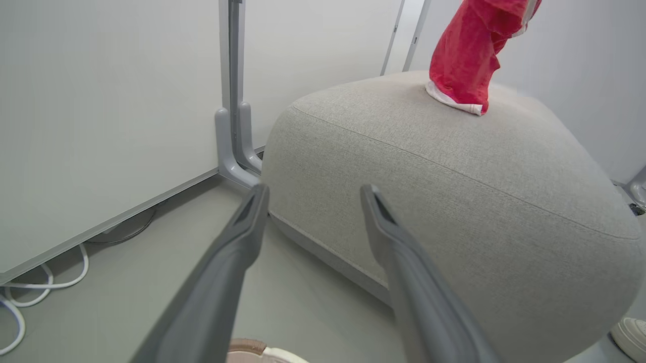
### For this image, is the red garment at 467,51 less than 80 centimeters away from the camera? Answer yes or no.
yes

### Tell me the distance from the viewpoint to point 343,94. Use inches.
Looks like 18.0 inches.

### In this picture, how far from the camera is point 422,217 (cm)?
32.2 centimeters, roughly.

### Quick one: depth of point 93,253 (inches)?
Depth: 19.3 inches.

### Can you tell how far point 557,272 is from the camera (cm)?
25.8 centimeters.

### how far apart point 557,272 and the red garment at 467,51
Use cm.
35.2 centimeters

